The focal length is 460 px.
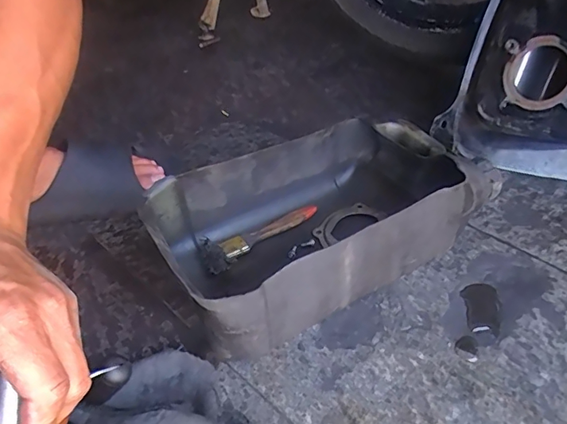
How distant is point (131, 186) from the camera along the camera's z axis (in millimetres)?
551

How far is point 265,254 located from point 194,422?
0.203 meters

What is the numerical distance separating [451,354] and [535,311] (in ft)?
0.320

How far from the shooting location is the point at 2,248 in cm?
27.3

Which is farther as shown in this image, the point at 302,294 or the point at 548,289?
the point at 548,289

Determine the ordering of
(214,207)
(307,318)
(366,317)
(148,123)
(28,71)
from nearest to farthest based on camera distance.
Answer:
(28,71), (307,318), (366,317), (214,207), (148,123)

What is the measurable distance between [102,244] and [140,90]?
38.7 centimetres

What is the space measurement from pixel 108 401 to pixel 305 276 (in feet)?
0.641

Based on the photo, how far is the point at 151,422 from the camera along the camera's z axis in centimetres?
34.1

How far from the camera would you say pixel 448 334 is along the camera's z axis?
1.363 feet

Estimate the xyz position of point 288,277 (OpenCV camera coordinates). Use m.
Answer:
(0.004, 0.050, 0.352)

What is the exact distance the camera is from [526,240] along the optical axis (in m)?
0.496

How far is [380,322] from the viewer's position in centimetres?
43.0

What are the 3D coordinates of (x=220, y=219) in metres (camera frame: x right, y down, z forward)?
(-0.070, 0.008, 0.510)

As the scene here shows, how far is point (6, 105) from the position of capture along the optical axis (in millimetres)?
304

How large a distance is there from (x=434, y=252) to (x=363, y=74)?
474 mm

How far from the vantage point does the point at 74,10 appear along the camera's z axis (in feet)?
1.157

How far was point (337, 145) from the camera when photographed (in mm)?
544

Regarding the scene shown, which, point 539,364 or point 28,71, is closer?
point 28,71

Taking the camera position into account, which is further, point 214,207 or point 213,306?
point 214,207

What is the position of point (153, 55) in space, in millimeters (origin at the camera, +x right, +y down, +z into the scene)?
(-263, -318, 932)

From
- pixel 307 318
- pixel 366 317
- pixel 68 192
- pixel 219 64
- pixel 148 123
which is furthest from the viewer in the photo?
pixel 219 64

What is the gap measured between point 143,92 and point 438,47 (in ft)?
1.631
